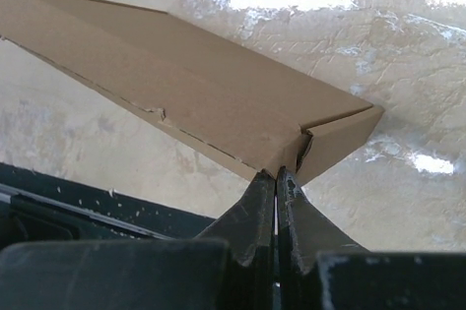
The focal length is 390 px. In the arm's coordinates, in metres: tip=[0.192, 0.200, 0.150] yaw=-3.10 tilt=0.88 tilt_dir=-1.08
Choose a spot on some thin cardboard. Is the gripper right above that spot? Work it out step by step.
Thin cardboard: pixel (255, 114)
Spot straight below the gripper: (319, 159)
Offset right in the image ~ -0.016 m
Offset up in the image ~ 0.023 m
Image right, in the arm's axes = (cos(yaw), sin(yaw)) = (cos(-3.10), sin(-3.10)) = (-0.999, -0.042)
Image up, in the arm's axes = (-sin(yaw), cos(yaw)) = (0.042, -0.999)
Move = offset right * image right + offset up * image up = -0.016 * (-0.999, -0.042) + 0.023 * (0.042, -0.999) = (0.017, -0.022) m
New position = tip + move = (0.192, 0.200) + (0.017, -0.022) = (0.209, 0.178) m
Length of the move = sqrt(0.017**2 + (-0.022)**2) = 0.028 m
Lined up (within 0.02 m)? 0.028 >= 0.02, so no
